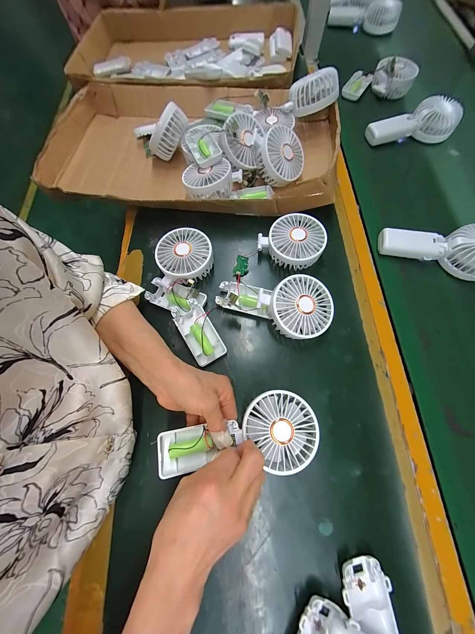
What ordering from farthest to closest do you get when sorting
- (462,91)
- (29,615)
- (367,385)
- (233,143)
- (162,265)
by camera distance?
(462,91) → (233,143) → (162,265) → (367,385) → (29,615)

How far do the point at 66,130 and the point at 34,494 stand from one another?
2.074 feet

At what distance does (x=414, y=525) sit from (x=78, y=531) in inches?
14.05

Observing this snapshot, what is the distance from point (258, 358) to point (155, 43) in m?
0.95

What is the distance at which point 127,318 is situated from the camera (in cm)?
28.8

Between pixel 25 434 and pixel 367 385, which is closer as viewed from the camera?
pixel 25 434

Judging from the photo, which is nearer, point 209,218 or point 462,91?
point 209,218

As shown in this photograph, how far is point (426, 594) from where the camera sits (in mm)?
238

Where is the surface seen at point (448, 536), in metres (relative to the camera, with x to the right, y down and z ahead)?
(0.239, 0.248, 0.255)

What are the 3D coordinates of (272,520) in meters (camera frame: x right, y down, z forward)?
(0.041, 0.240, 0.265)

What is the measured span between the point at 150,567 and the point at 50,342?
0.20 m

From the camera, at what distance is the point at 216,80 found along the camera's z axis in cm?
47.5

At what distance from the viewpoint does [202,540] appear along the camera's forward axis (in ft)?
0.58

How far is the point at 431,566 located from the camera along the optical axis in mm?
246

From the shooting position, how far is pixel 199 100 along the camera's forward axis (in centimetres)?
52.0

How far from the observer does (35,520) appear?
0.18 meters

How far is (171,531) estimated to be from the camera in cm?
18.2

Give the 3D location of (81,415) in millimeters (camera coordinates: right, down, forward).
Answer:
(-153, 96, 221)

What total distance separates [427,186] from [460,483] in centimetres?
60.2

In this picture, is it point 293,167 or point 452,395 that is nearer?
point 452,395

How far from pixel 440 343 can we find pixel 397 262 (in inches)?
5.78

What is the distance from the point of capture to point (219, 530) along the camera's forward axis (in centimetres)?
18.1

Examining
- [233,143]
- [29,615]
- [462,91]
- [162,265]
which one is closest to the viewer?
[29,615]
